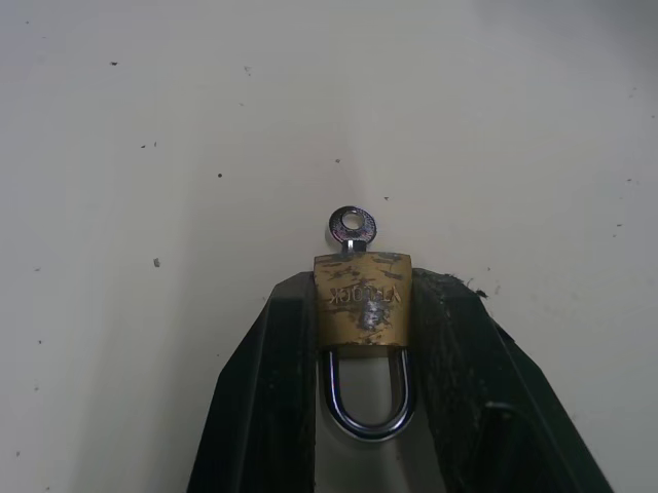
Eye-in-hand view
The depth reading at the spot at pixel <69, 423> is nine centimetres.
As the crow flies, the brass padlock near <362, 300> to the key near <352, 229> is two centimetres.
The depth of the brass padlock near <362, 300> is nine centimetres.
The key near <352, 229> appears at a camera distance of ten centimetres.
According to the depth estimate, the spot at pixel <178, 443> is nine centimetres from the camera.
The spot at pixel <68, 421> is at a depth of nine centimetres.
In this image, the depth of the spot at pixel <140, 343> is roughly ten centimetres.
